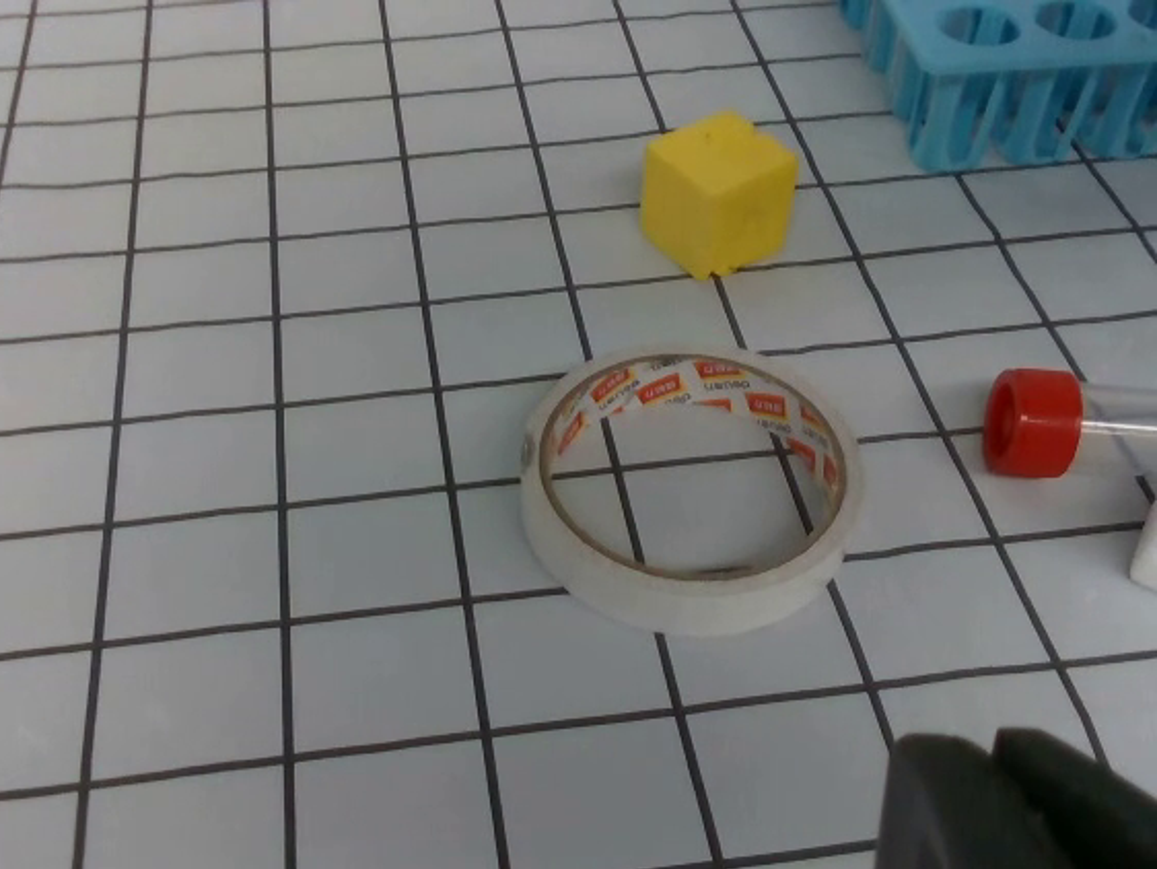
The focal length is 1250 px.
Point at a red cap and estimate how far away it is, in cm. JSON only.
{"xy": [1036, 406], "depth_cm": 35.8}
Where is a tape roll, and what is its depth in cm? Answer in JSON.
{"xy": [738, 598], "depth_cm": 32.8}
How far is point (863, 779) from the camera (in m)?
0.31
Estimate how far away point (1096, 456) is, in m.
0.38
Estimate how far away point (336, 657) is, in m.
0.34
